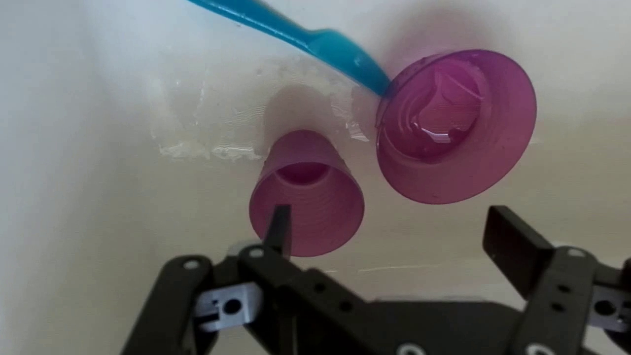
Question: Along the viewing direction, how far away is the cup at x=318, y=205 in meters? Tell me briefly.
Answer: Maybe 0.298 meters.

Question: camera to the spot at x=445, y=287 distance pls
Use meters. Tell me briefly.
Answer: Around 0.409 meters.

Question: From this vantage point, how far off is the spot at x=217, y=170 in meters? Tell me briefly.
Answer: I'd say 0.314 meters.

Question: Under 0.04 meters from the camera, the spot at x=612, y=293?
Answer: no

